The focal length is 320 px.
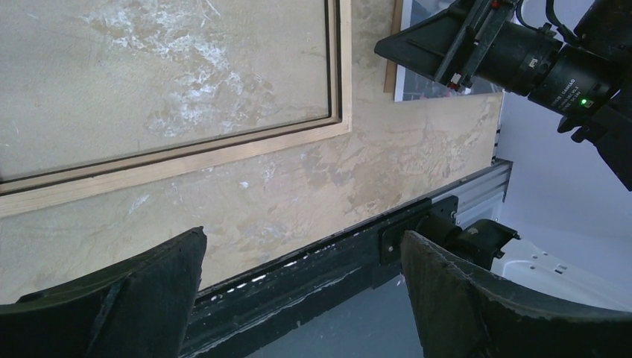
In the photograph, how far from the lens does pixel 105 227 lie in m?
0.279

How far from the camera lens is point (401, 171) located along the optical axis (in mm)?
492

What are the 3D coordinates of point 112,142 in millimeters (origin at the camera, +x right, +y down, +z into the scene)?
(-173, -32, 263)

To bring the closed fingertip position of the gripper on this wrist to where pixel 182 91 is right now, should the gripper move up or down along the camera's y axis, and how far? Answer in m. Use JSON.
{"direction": "up", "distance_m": 0.104}

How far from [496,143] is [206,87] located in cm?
62.9

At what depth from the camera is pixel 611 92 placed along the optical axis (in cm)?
26.8

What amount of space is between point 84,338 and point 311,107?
0.320m

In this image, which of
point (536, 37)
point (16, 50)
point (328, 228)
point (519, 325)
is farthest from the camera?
point (328, 228)

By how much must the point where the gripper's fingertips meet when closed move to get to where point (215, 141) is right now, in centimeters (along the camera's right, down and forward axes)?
(-9.4, -6.4, 16.2)

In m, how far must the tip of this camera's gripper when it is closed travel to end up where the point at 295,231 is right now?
0.261

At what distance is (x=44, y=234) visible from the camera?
255 mm

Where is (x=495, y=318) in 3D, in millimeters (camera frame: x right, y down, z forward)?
(38, 30, 69)

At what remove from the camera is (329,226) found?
43.8 cm

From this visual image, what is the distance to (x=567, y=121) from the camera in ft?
0.990

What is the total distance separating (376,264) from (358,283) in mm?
44

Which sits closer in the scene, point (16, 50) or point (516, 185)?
point (16, 50)

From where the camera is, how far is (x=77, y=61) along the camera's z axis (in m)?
0.235

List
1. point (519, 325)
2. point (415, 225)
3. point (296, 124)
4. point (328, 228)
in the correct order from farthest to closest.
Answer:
point (415, 225) > point (328, 228) > point (296, 124) > point (519, 325)

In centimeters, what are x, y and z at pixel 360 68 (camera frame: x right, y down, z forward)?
(4.8, -13.7, 38.7)

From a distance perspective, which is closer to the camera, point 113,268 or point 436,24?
point 113,268

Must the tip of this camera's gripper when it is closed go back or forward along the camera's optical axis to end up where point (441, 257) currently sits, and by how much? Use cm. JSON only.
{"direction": "back", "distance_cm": 4.4}

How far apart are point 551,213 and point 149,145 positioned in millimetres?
742

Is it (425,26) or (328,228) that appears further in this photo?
(328,228)

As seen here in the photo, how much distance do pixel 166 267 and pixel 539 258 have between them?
1.511 feet

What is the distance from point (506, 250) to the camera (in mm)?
432

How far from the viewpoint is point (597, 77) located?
0.268 metres

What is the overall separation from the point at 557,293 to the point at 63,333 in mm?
465
